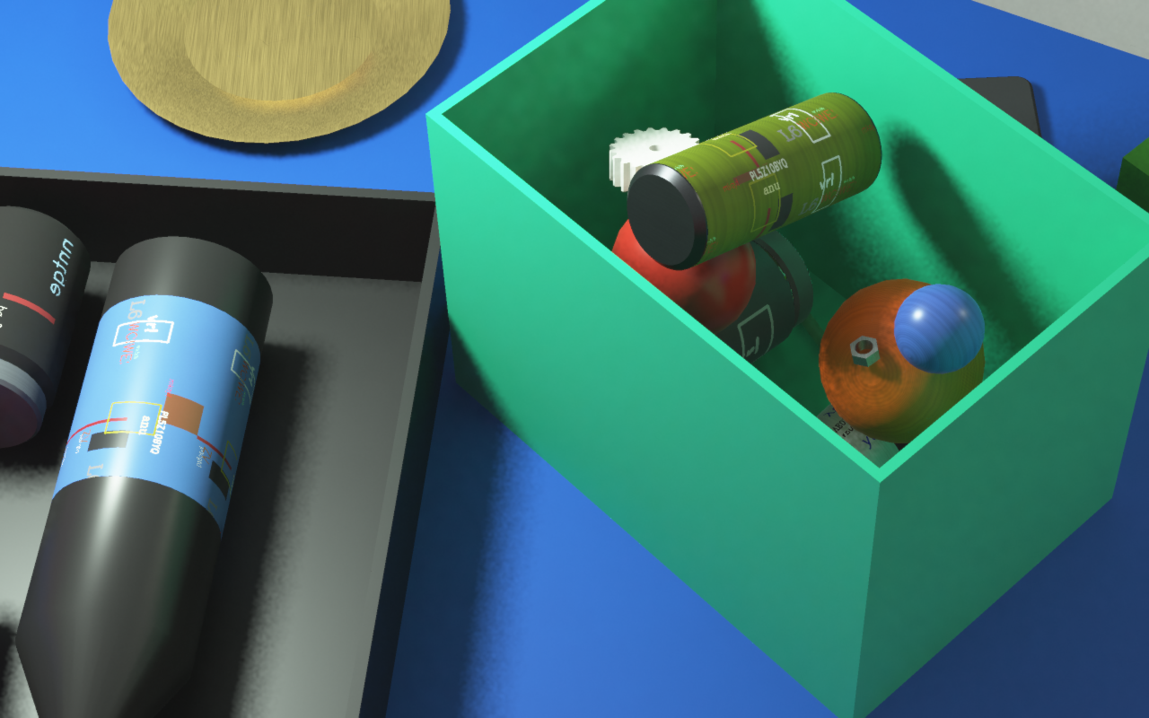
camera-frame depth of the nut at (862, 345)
Around 1.26 meters.
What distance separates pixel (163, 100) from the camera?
I'd estimate 1.54 meters.
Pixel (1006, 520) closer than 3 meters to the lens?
yes
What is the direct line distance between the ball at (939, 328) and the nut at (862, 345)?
Estimated: 0.06 meters.
